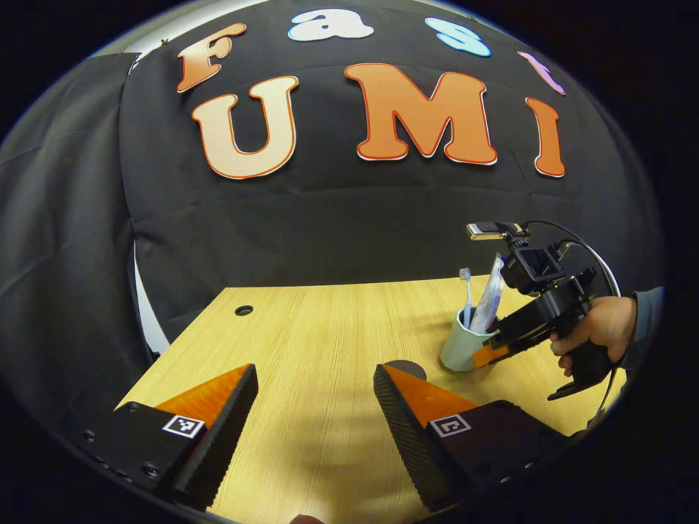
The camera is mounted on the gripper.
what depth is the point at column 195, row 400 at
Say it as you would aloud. three inches
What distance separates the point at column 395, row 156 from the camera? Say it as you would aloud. twenty inches
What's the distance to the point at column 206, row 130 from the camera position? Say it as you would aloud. eighteen inches
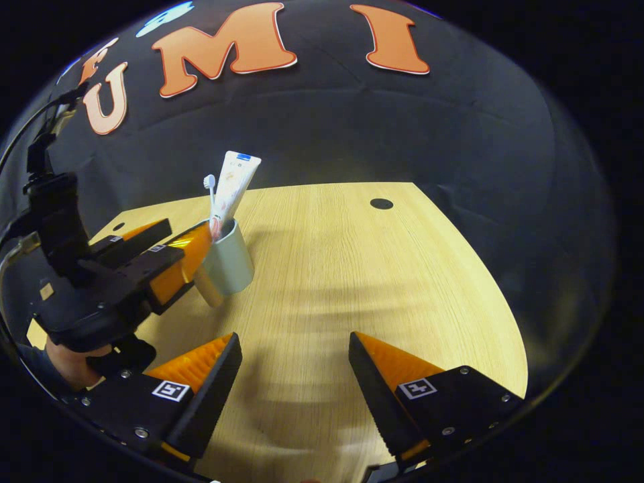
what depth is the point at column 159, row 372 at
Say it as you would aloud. three inches
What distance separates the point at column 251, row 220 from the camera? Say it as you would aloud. eighteen inches
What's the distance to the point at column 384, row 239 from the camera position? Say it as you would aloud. fifteen inches
